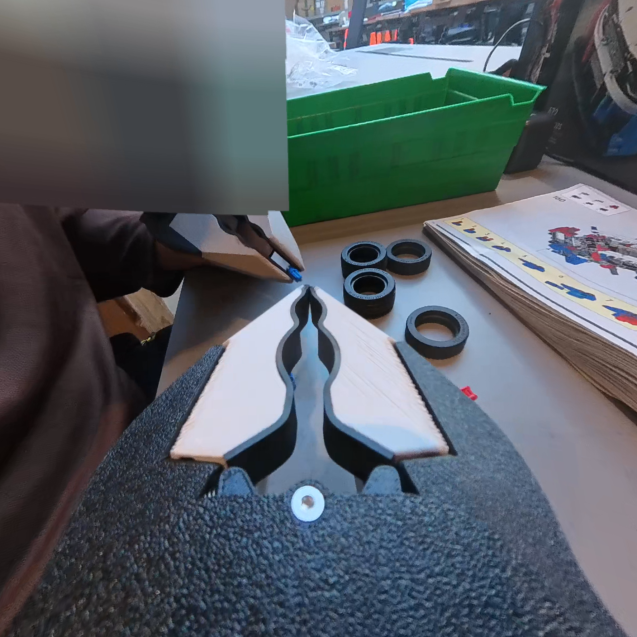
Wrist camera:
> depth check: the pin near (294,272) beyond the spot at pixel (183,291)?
No
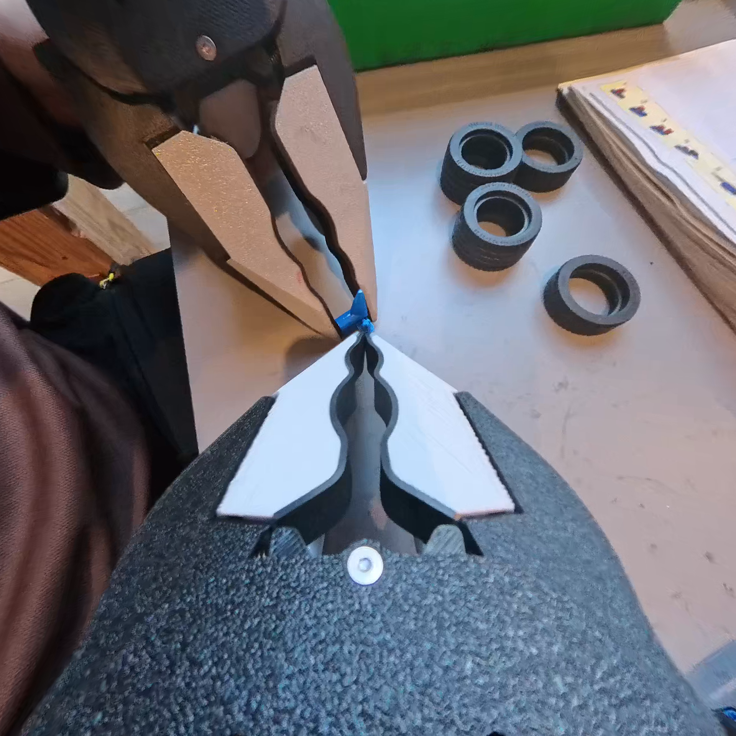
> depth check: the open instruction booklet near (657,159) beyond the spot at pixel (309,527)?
Yes
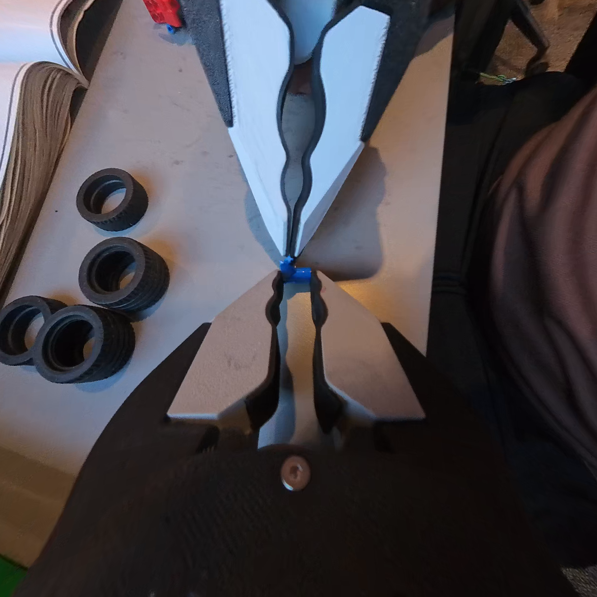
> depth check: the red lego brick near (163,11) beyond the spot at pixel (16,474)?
Yes
